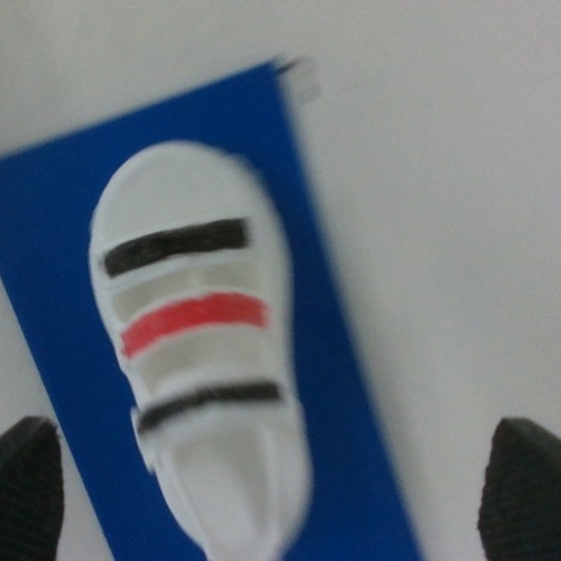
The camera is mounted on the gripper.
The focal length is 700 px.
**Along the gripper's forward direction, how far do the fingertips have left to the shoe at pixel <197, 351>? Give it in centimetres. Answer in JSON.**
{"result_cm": 7.3}

